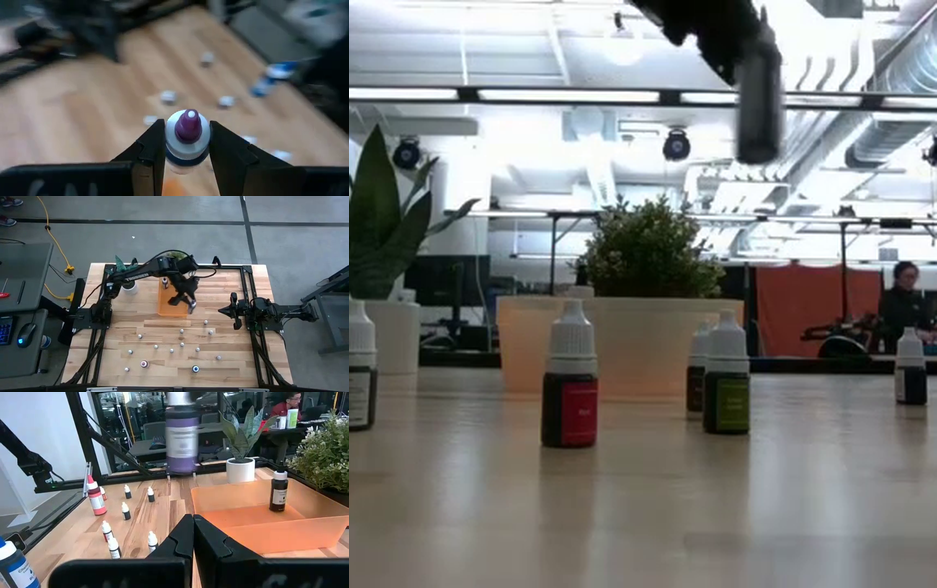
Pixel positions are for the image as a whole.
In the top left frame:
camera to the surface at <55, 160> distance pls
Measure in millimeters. 324 mm
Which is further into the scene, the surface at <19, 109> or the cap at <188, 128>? the surface at <19, 109>
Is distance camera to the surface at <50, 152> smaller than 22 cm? no
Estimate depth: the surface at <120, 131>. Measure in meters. 0.361 m
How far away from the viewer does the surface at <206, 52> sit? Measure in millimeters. 477 mm
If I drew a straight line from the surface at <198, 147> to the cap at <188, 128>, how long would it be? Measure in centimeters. 1.3 cm
